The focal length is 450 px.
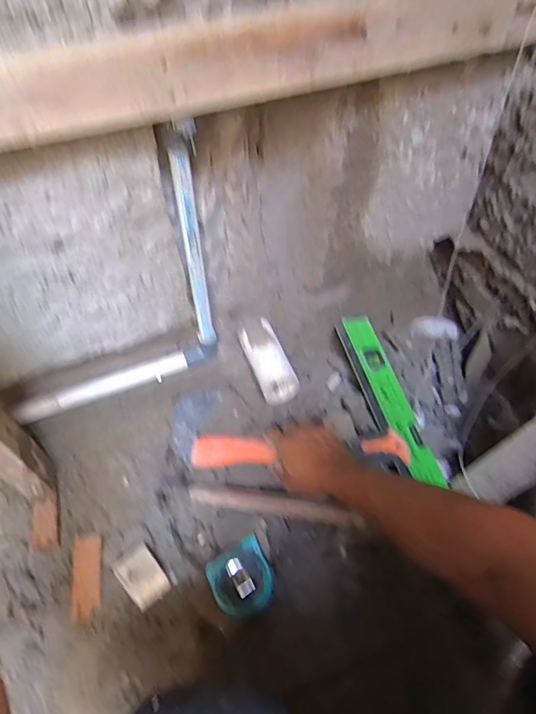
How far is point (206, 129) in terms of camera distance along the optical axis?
522 millimetres

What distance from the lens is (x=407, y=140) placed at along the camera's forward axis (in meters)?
0.584

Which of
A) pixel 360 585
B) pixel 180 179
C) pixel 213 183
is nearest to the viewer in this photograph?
pixel 180 179

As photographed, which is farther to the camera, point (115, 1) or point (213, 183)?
point (213, 183)

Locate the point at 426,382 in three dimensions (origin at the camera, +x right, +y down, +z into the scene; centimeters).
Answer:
(28.1, 4.6, 80.3)

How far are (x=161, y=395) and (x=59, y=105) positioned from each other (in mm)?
478

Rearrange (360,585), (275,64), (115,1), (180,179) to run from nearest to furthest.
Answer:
(115,1) < (275,64) < (180,179) < (360,585)

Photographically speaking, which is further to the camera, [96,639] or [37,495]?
[37,495]

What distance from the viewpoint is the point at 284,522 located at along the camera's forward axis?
672 mm

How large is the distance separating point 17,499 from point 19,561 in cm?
10.3

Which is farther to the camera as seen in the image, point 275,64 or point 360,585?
point 360,585

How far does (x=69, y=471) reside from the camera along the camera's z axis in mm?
760

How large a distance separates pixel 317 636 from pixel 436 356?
491mm

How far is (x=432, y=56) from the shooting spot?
0.495 meters

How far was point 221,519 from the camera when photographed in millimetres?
682

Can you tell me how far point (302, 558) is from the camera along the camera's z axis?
666 millimetres

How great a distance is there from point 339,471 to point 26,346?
43.8cm

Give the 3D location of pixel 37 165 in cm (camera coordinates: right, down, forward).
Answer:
(-22.6, -18.7, 44.1)

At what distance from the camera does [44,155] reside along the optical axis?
1.434 feet

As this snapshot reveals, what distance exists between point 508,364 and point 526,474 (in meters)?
0.221

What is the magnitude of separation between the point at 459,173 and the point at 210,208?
0.363m

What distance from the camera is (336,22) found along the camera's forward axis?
408 mm

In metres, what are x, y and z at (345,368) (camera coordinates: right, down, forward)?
(0.138, 0.021, 0.802)
